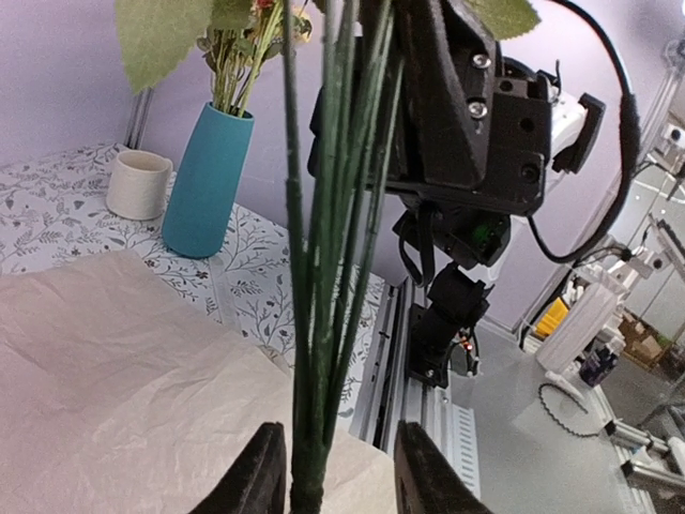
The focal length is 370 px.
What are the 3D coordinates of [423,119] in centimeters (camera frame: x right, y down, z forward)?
(2.4, -3.8, 9.8)

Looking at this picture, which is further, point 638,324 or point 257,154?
point 638,324

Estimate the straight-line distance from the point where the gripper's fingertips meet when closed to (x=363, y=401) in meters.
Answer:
0.343

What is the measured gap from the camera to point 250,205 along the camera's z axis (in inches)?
30.97

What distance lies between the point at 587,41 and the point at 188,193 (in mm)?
757

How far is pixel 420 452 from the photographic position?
0.072 metres

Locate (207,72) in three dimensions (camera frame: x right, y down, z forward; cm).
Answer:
(-28.6, -38.9, 69.1)

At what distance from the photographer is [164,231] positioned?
1.609 ft

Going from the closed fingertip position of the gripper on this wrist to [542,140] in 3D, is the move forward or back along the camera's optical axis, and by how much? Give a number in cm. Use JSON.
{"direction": "forward", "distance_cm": 3.2}

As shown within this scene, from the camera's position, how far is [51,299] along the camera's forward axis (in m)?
0.313

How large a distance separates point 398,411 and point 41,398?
389 mm

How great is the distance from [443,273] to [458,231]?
262mm

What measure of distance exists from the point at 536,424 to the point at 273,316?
0.454 m

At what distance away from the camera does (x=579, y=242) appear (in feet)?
2.133

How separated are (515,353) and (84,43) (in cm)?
104.4

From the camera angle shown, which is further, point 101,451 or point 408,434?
point 101,451

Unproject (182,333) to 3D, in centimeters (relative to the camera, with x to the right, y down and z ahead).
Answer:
(-17.1, 8.9, 36.8)

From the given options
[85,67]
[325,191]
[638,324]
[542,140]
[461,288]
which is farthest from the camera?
[638,324]

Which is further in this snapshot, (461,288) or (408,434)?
(461,288)

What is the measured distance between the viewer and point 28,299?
0.964 ft

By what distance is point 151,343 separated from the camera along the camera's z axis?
0.339 meters

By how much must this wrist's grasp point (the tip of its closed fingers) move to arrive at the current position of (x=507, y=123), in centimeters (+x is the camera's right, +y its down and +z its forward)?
(6.7, -10.3, 3.5)

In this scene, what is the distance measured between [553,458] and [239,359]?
1.584 feet

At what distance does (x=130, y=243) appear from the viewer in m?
0.464

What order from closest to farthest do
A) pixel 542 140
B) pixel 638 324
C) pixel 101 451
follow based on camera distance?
pixel 542 140, pixel 101 451, pixel 638 324

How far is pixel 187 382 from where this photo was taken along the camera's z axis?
12.20 inches

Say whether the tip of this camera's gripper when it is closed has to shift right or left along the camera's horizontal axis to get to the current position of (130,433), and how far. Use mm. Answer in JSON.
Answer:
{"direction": "left", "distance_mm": 173}
